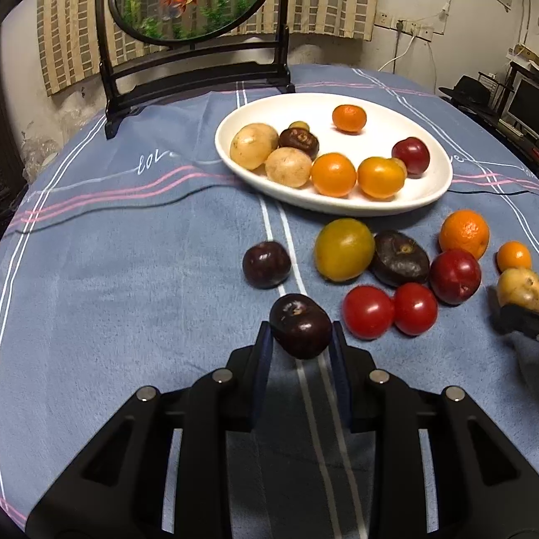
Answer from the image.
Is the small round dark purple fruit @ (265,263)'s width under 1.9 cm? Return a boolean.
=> false
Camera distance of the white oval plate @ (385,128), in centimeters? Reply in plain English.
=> About 29.9 cm from the camera.
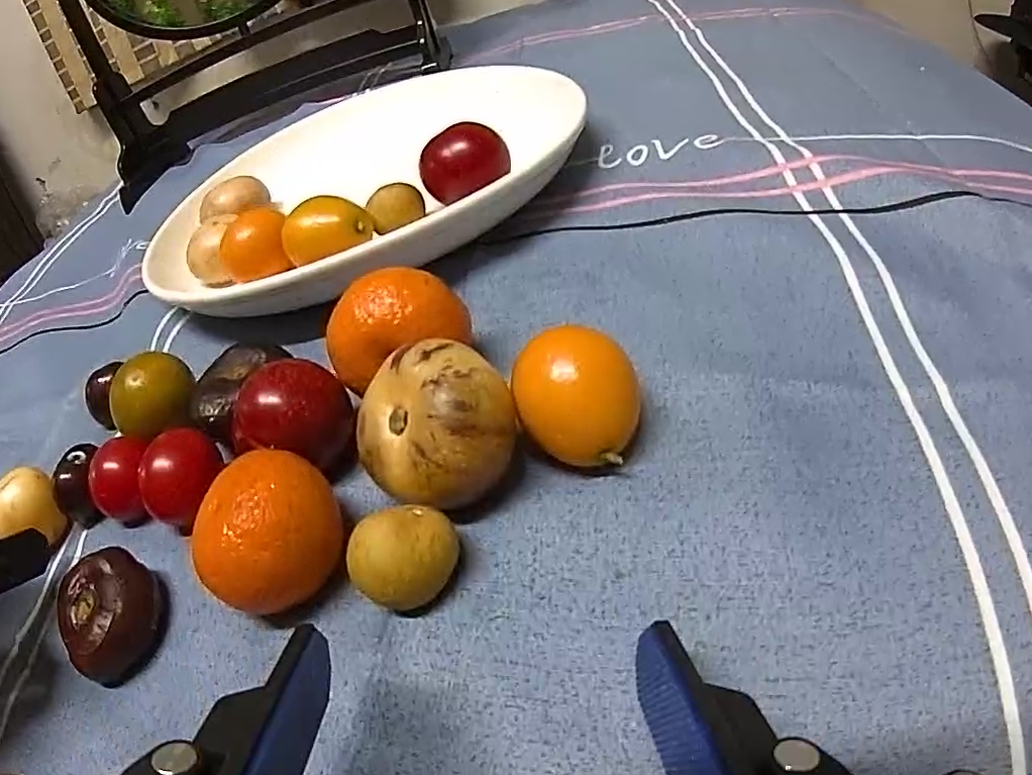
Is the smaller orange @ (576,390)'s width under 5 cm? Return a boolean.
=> true
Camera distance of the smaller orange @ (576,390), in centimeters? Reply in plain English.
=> About 15.2 cm from the camera.
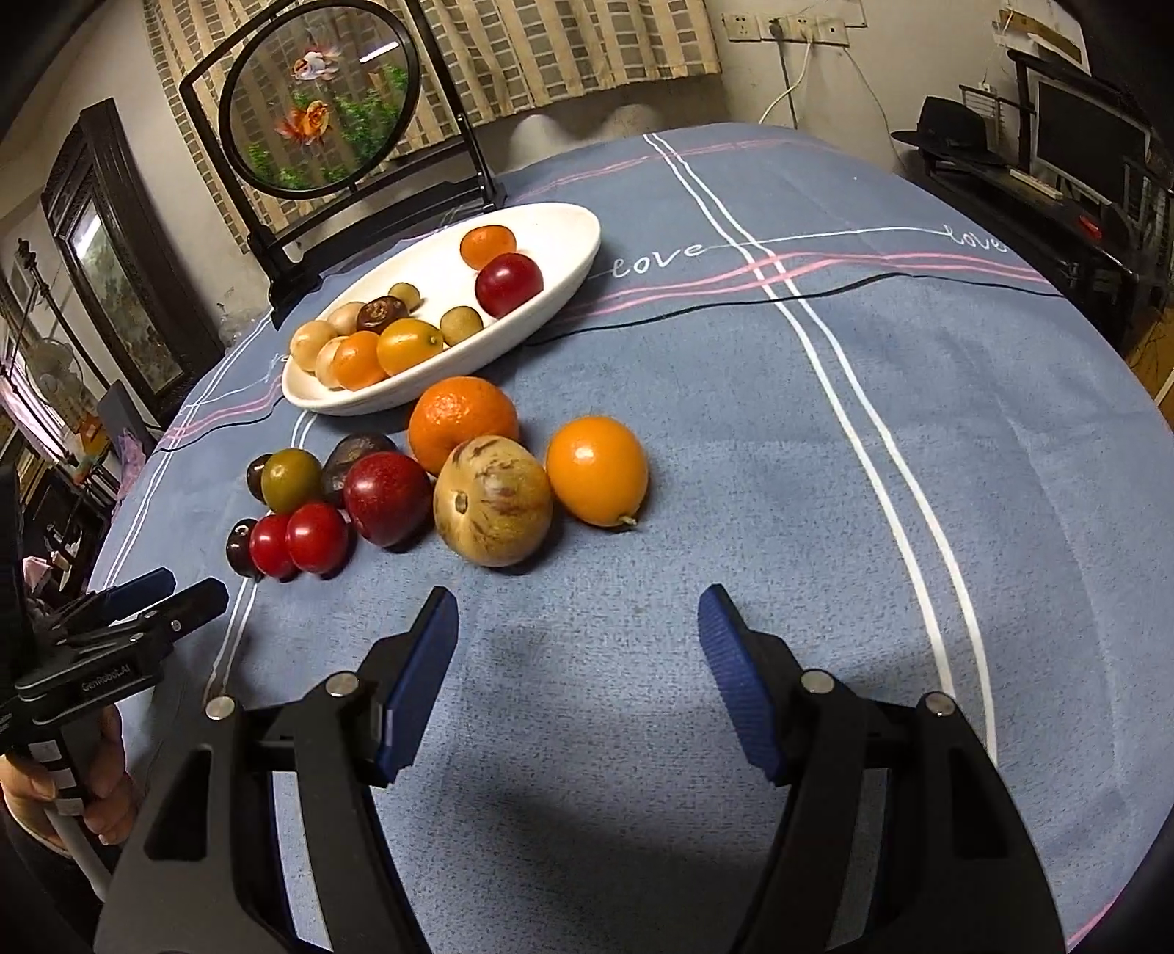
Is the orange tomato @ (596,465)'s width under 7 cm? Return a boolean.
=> true
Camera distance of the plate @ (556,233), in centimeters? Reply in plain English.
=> About 31.3 cm from the camera.
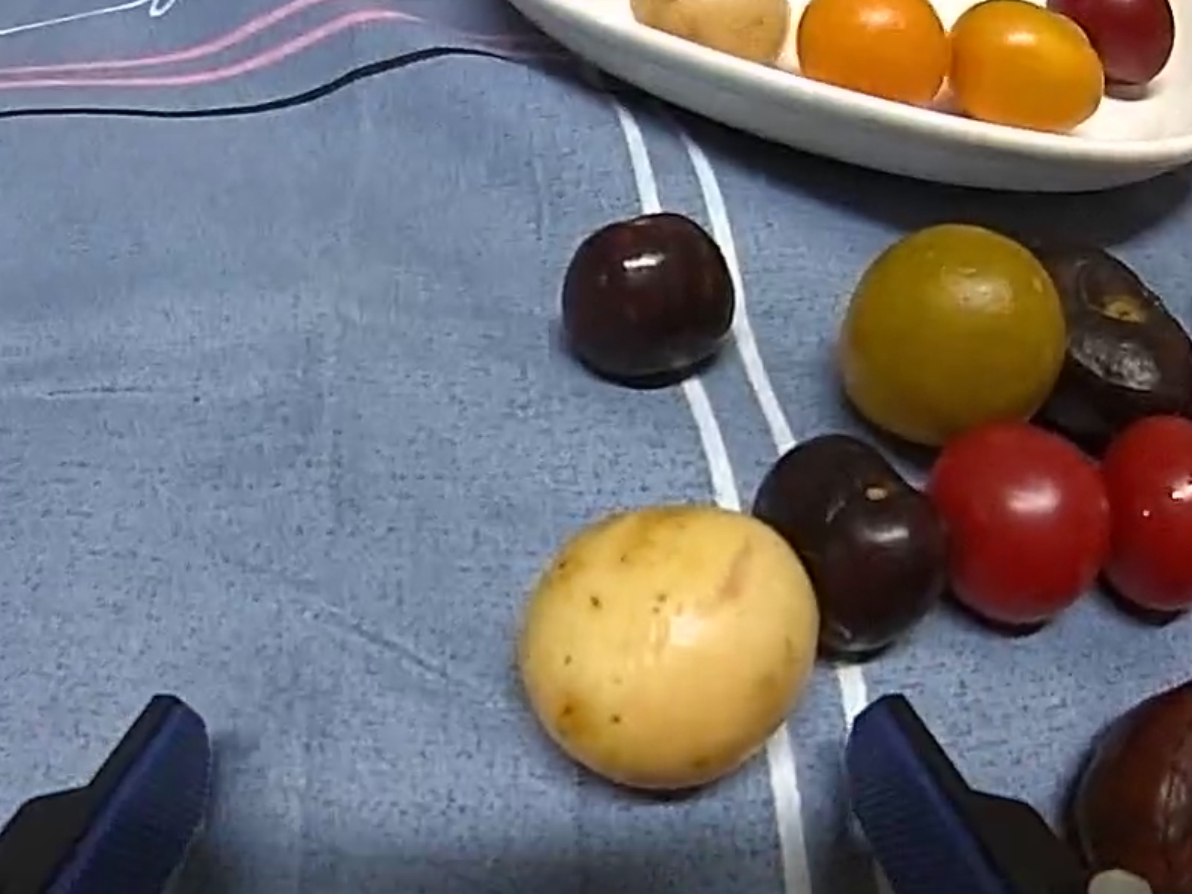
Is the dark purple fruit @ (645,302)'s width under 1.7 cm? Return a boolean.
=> false
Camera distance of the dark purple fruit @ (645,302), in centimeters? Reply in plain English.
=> About 15.6 cm from the camera.
